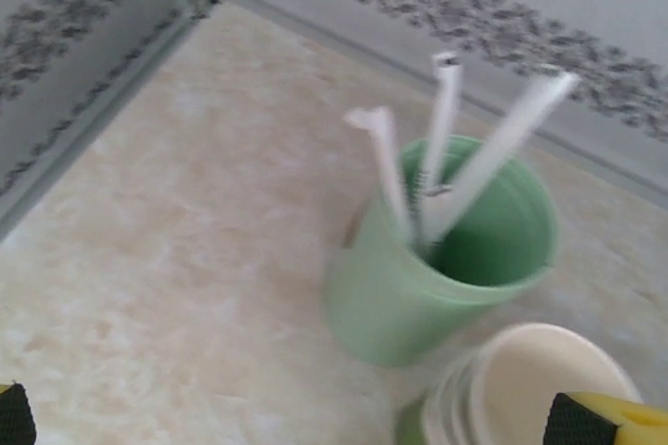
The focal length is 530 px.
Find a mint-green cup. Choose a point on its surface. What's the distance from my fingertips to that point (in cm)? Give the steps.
Where the fingertips would meet: at (289, 415), depth ~ 9.4 cm
Mint-green cup: at (393, 305), depth ~ 31.8 cm
Ahead = object depth - fingertip depth = 31.8 - 9.4 = 22.4 cm
Right of the fingertips ~ 6.5 cm
Down from the fingertips ~ 1.5 cm
Distance = sqrt(ahead**2 + right**2 + down**2) = sqrt(22.4**2 + 6.5**2 + 1.5**2) = 23.4 cm
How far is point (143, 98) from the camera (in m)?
0.498
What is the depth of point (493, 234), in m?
0.351
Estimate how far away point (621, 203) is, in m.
0.522
